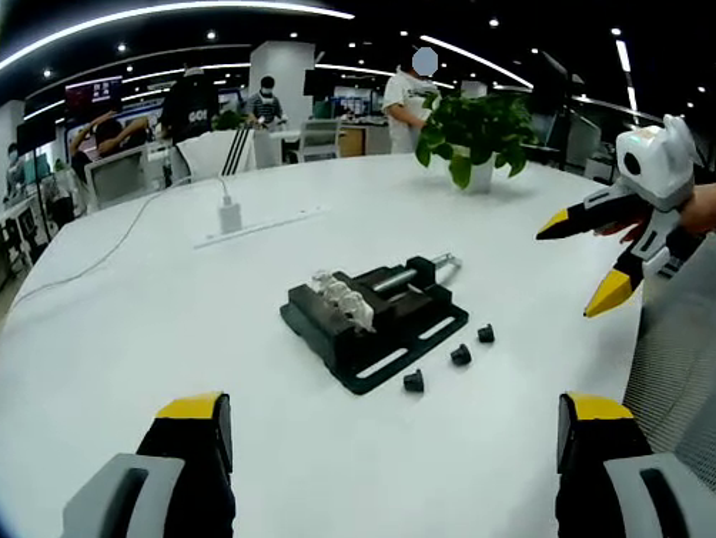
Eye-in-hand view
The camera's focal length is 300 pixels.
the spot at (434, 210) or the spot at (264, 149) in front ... spot at (434, 210)
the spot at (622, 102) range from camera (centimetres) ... 309.0
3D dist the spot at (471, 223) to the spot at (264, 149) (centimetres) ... 99.8
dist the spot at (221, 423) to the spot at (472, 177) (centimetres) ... 83.5
